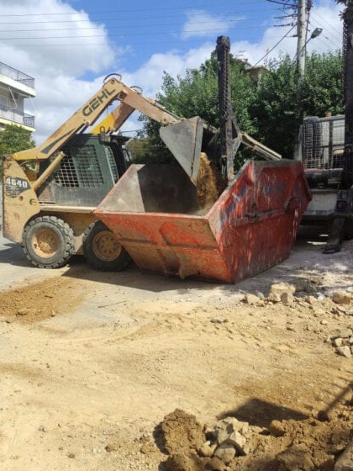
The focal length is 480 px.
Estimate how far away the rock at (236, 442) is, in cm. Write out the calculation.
Endpoints: (227, 437), (246, 453)
True size ≈ 13.7 cm
Apparent size = √((246 − 227)² + (453 − 437)²) = 25 px
Distance = focal length × true size / apparent size = 480 × 13.7 / 25 = 263.0 cm
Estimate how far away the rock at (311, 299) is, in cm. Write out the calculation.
Endpoints: (304, 300), (317, 300)
True size ≈ 14.6 cm
Apparent size = 317 − 304 = 13 px
Distance = focal length × true size / apparent size = 480 × 14.6 / 13 = 539.1 cm
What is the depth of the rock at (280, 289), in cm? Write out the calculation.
Endpoints: (269, 288), (295, 288)
True size ≈ 31.2 cm
Apparent size = 295 − 269 = 26 px
Distance = focal length × true size / apparent size = 480 × 31.2 / 26 = 576.0 cm
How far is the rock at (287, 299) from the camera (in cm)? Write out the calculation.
Endpoints: (280, 298), (293, 298)
True size ≈ 15.2 cm
Apparent size = 293 − 280 = 13 px
Distance = focal length × true size / apparent size = 480 × 15.2 / 13 = 561.2 cm
